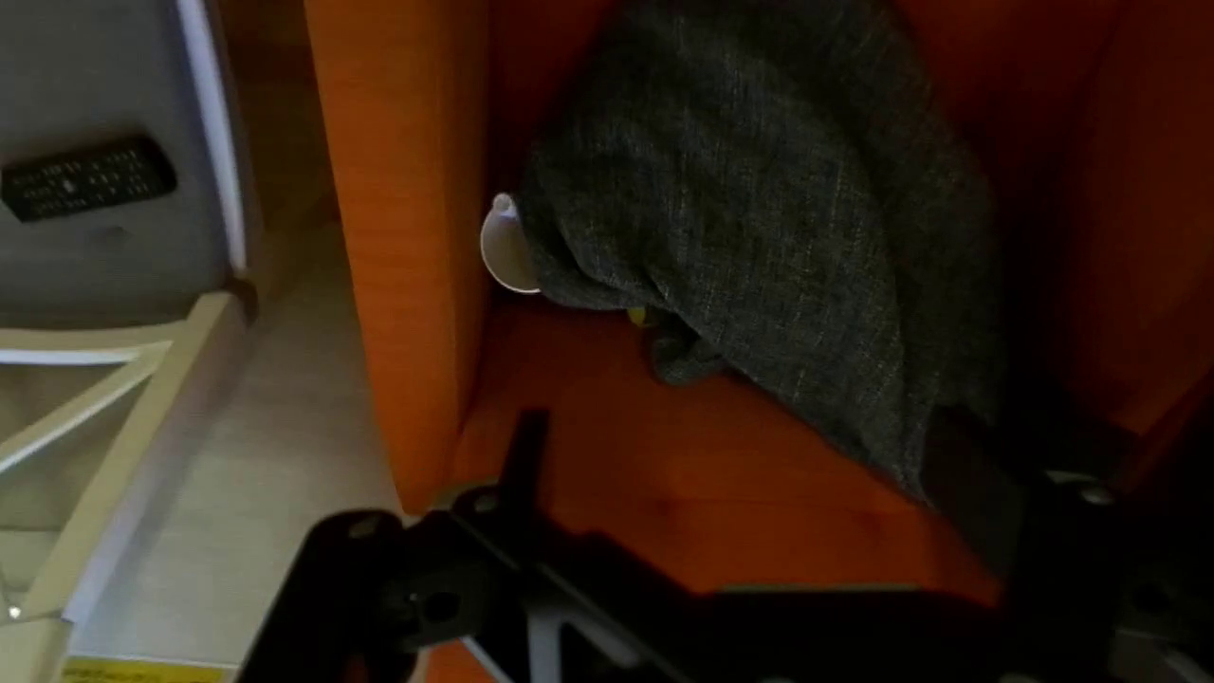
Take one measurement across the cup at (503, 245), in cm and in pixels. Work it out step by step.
Real size ≈ 8.1 cm
Opposite edges: (491, 204), (517, 292)
Size in pixels = √((517 − 491)² + (292 − 204)²) = 92 px
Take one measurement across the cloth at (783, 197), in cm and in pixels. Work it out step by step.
Real size ≈ 38.8 cm
Opposite edges: (567, 96), (998, 298)
Size in pixels = √((998 − 567)² + (298 − 96)²) = 476 px
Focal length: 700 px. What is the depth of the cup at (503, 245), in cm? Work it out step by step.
Depth = focal length × real size ÷ size in pixels = 700 × 8.1 ÷ 92 = 61.6 cm
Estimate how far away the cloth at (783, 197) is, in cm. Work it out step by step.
Depth = focal length × real size ÷ size in pixels = 700 × 38.8 ÷ 476 = 57.1 cm
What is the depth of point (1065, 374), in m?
0.645
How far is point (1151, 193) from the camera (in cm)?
56.3
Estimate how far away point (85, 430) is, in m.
0.688
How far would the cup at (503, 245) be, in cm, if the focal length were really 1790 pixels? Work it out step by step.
Depth = focal length × real size ÷ size in pixels = 1790 × 8.1 ÷ 92 = 157.6 cm
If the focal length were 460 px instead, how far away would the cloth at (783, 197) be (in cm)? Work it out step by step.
Depth = focal length × real size ÷ size in pixels = 460 × 38.8 ÷ 476 = 37.5 cm
